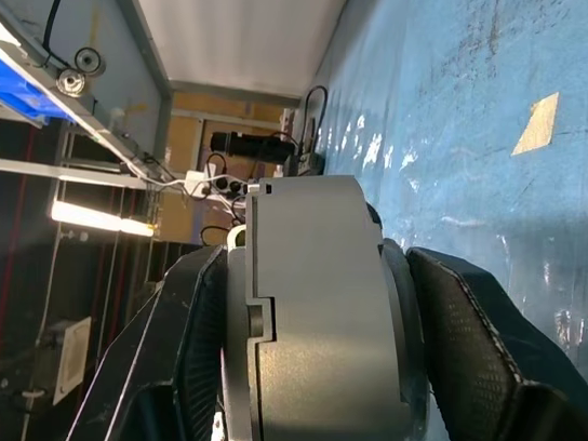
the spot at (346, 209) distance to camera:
9.3 centimetres
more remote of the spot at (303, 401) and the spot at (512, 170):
the spot at (512, 170)
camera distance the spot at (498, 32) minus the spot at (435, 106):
-7.3 centimetres
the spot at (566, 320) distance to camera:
16.0 centimetres
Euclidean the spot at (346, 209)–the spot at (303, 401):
4.0 centimetres
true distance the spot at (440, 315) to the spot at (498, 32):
22.5 centimetres
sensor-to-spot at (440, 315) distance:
8.3 centimetres
